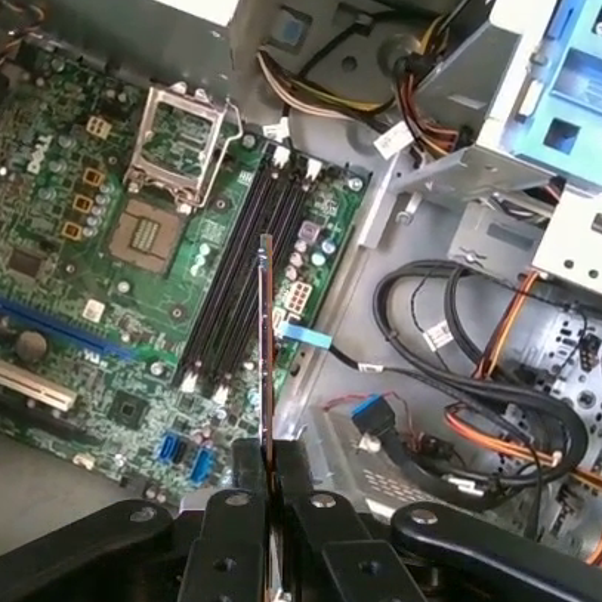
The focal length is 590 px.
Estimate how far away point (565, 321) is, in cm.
37.2
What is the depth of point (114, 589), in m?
0.097
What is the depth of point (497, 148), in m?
0.221
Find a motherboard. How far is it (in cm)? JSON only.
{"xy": [85, 326], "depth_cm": 38.2}
